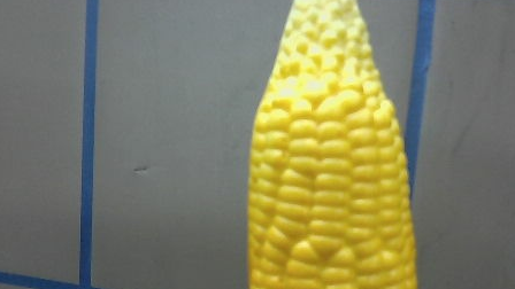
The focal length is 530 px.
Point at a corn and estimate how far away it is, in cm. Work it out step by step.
Position in the image: (330, 233)
Edges: (248, 216), (410, 216)
Apparent size = 410 - 248 = 162 px
True size ≈ 4.0 cm
Depth = focal length × true size / apparent size = 530 × 4.0 / 162 = 13.1 cm
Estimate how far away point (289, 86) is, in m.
0.123
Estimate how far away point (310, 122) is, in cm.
11.9
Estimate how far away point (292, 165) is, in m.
0.121
